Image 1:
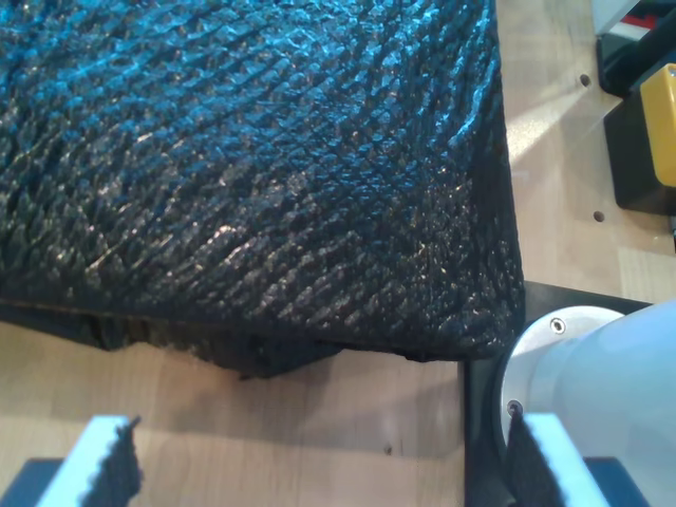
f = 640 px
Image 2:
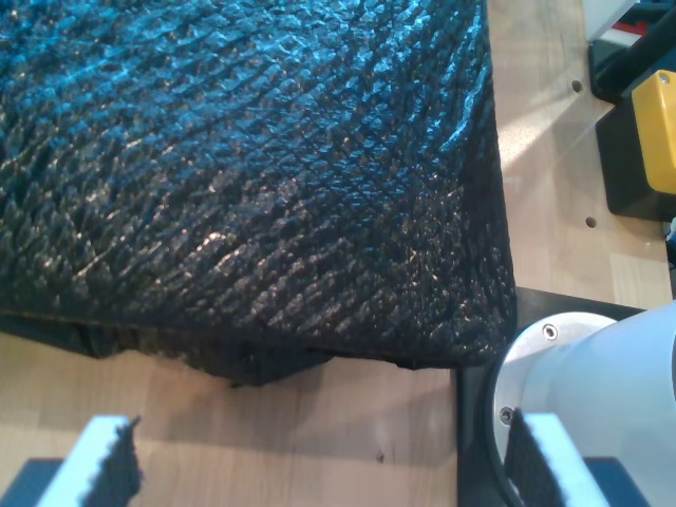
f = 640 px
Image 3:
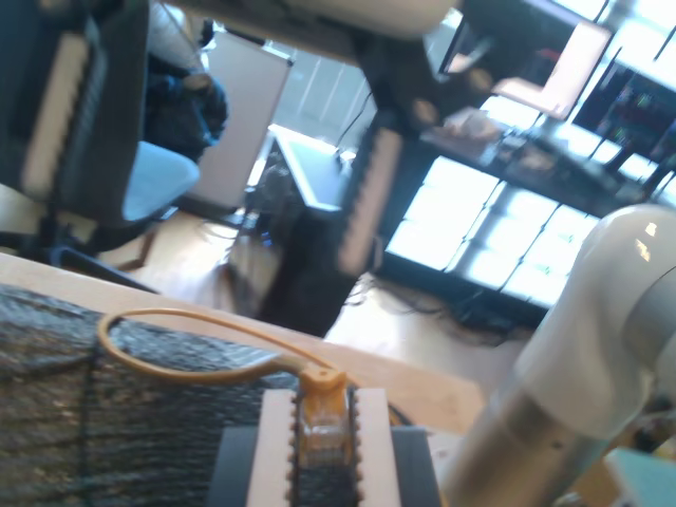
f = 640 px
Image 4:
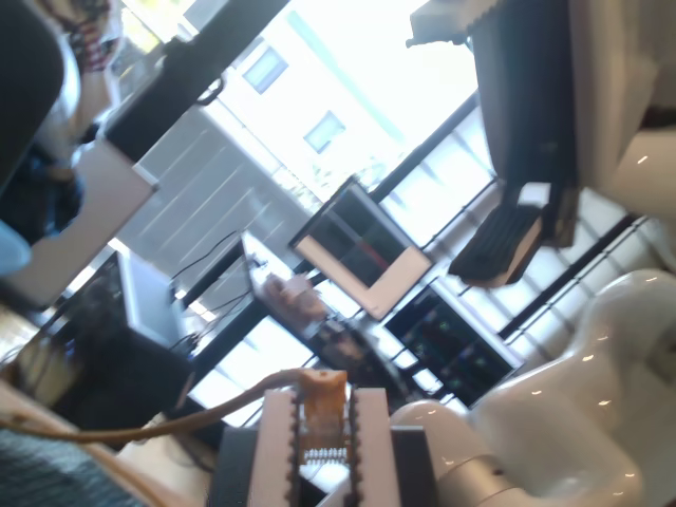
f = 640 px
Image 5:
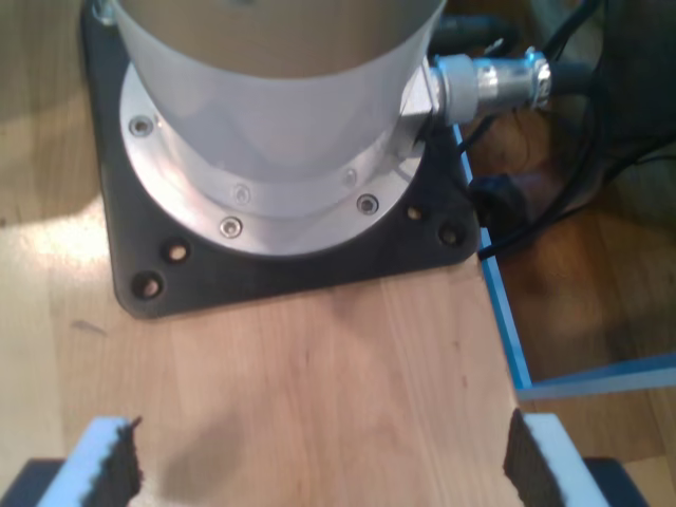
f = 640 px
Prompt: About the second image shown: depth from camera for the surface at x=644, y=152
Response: 37.5cm.

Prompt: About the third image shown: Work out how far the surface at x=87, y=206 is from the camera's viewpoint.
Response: 126.7cm.

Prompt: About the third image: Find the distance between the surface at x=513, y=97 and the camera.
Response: 204.4cm.

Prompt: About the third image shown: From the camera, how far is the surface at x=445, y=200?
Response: 266.2cm.

